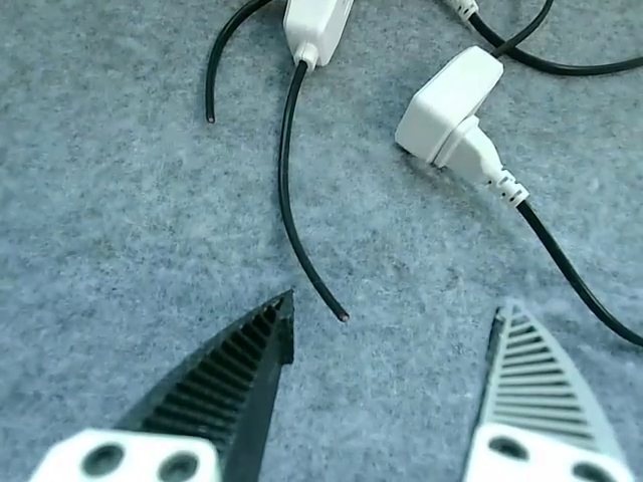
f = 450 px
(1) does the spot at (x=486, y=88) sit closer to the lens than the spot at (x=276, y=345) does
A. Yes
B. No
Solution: B. No
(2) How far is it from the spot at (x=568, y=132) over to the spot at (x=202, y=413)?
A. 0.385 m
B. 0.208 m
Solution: B. 0.208 m
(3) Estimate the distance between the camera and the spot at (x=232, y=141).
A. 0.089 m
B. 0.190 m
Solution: B. 0.190 m
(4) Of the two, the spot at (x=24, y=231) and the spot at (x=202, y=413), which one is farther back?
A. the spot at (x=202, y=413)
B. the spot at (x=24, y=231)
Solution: B. the spot at (x=24, y=231)
